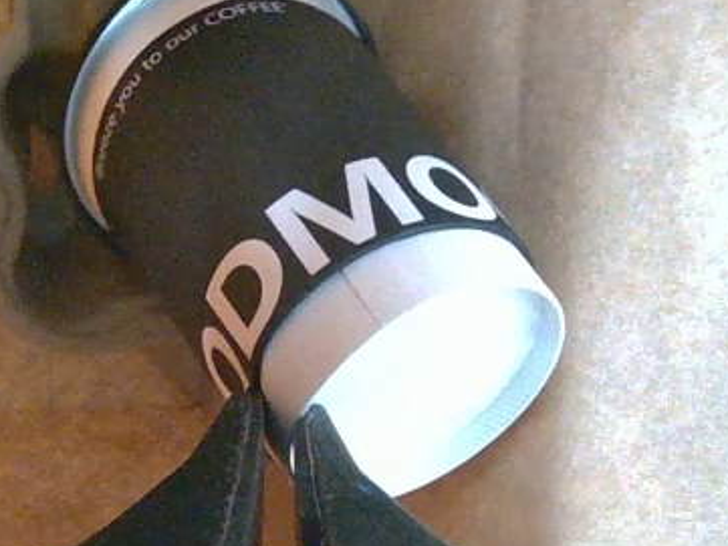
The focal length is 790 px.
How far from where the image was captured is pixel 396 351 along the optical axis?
0.136 metres

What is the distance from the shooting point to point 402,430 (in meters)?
0.154

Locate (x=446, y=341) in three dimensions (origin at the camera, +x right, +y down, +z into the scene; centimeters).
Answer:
(1.4, 1.2, 14.2)

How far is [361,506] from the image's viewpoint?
0.091 metres

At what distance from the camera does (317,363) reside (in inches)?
5.23

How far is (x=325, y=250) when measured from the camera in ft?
0.457

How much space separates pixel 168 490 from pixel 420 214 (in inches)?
2.75

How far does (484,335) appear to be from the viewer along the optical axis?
14.6cm

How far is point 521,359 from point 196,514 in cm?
8.7

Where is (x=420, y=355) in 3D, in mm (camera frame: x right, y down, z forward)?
(10, 15, 141)

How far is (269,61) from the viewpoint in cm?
16.7

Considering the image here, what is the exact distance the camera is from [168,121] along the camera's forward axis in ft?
0.542

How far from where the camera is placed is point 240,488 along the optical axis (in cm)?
9.9

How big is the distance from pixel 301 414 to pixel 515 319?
0.043m

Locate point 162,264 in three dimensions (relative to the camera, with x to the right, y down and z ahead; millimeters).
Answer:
(-43, -2, 165)

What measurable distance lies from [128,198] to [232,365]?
0.048 meters

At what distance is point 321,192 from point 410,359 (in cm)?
3.5
